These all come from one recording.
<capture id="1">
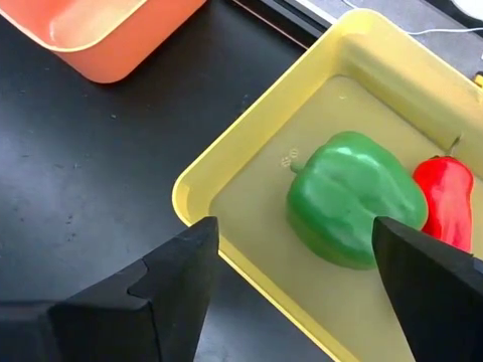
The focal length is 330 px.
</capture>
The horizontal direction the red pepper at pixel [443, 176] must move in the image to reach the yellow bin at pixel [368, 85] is left.
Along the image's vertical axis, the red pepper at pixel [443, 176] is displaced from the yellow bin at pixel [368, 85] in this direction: down.
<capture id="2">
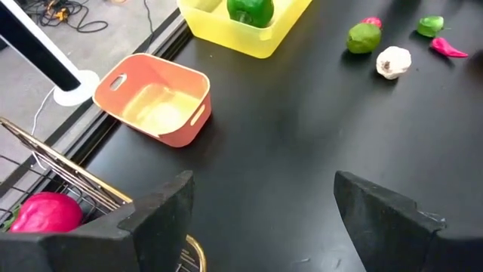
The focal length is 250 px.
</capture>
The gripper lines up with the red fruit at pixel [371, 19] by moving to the right.
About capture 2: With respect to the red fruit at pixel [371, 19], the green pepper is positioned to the left in the frame.
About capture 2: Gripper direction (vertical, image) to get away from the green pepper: down.
